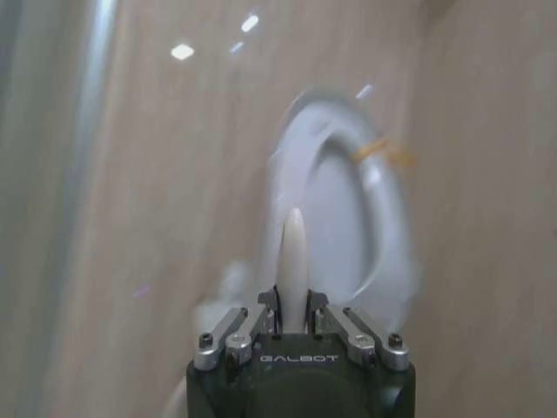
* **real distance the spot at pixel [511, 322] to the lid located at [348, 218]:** 19.1 inches
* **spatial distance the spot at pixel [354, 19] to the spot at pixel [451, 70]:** 15.1 inches
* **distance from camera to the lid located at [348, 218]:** 28.8 inches
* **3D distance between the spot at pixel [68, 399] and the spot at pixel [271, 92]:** 33.1 inches
